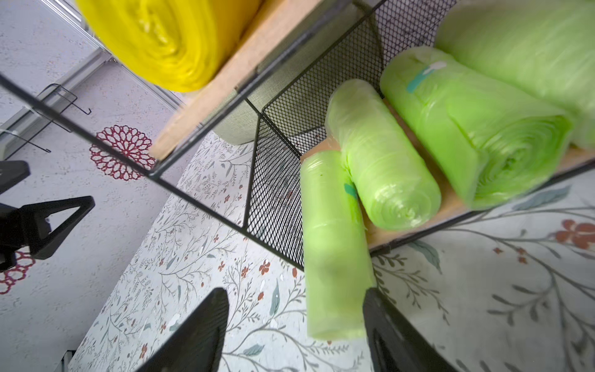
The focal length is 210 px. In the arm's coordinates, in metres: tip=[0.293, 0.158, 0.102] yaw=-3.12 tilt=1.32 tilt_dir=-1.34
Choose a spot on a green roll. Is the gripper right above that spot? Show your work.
Green roll: at (393, 180)
Where the gripper would land: (338, 319)
Gap right in the picture ≈ 0.055 m
Gap up in the picture ≈ 0.059 m
Picture right, in the arm's axes = (cos(yaw), sin(yaw)) = (cos(-3.12), sin(-3.12)) = (-1.000, -0.022)
Picture up, in the arm's axes = (-sin(yaw), cos(yaw)) = (0.022, -1.000)
Move = gap right × picture right + gap up × picture up = 0.055 × (-1.000, -0.022) + 0.059 × (0.022, -1.000) = (-0.054, -0.060) m
Target = tip + move = (0.293, 0.158) + (-0.054, -0.060) = (0.239, 0.098) m
Length of the move = √((-0.054)² + (-0.060)²) = 0.081 m
Lined up (within 0.02 m)? 0.081 ≥ 0.02, so no
